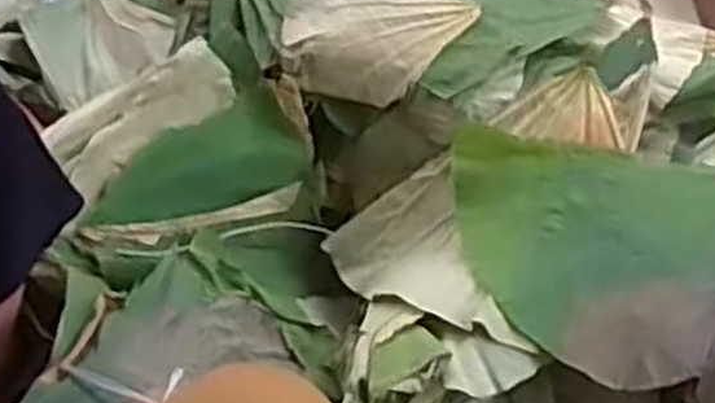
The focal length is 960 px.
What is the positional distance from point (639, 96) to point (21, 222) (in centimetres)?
66.1

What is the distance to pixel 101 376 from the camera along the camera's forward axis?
945mm

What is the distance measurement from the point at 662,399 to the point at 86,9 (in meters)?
0.999

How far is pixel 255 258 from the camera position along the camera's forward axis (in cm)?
119.3

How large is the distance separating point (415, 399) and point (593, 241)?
0.261 meters

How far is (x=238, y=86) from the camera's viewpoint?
1.191 metres

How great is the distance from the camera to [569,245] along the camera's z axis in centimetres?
99.5

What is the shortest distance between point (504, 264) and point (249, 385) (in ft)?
1.645

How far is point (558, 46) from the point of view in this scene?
112.0 cm

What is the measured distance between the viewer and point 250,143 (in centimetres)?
119.2

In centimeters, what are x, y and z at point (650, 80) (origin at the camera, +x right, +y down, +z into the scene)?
(33.4, -13.6, 106.2)

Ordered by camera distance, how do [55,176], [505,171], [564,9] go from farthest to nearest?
[564,9], [505,171], [55,176]

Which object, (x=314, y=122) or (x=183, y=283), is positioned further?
(x=314, y=122)

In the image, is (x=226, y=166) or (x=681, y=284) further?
(x=226, y=166)

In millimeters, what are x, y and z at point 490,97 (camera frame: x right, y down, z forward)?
(156, -121, 1109)

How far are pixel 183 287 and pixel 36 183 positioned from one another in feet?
0.689

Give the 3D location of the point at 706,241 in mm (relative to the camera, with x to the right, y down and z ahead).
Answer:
(372, 43, 1001)

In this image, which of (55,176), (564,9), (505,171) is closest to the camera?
(55,176)

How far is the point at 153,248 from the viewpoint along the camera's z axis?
3.697 ft

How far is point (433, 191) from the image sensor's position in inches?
44.21

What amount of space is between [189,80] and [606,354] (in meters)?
0.592

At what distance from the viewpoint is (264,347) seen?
102.6 cm

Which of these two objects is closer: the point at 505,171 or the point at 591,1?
the point at 505,171
